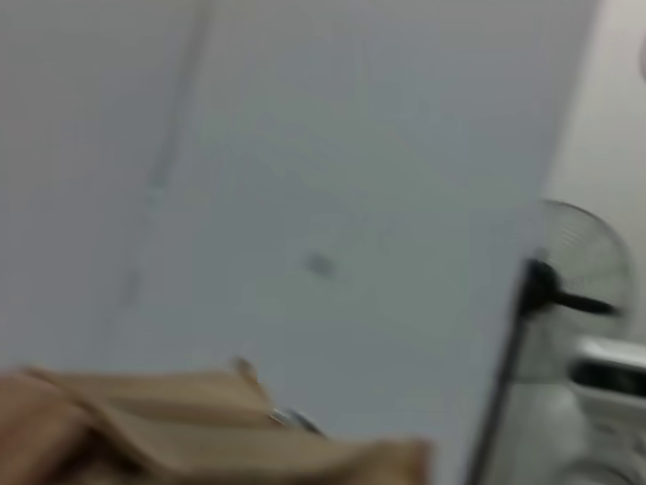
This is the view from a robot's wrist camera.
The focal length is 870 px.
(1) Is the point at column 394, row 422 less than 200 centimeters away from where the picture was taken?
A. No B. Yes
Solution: B
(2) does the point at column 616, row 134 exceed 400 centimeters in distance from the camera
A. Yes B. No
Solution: B
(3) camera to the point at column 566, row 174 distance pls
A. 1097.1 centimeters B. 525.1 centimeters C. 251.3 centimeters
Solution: C
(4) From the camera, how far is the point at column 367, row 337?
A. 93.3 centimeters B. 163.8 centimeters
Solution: A
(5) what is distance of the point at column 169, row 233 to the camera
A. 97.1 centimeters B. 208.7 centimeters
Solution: A
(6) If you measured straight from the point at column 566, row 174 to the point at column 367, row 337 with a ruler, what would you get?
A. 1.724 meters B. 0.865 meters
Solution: A
